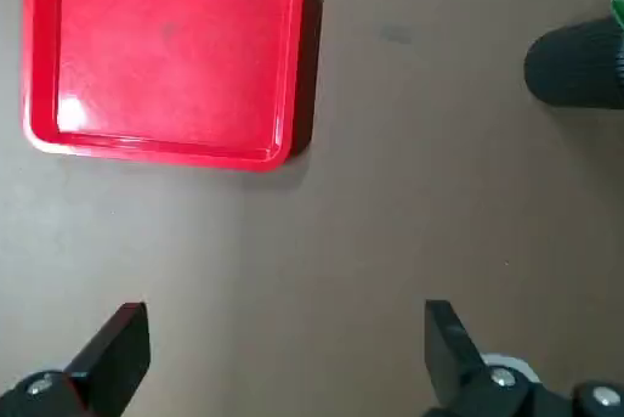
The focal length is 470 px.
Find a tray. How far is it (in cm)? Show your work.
Location: (162, 40)
Opposite edges: (23, 39), (296, 60)
Span in pixels = sqrt((296 - 23)^2 + (60 - 39)^2) = 274 px
Real span ≈ 32.8 cm
Distance = focal length * real span / span in pixels = 470 * 32.8 / 274 = 56.3 cm
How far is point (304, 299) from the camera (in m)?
0.614
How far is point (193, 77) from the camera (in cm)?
58.7
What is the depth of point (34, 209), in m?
0.611
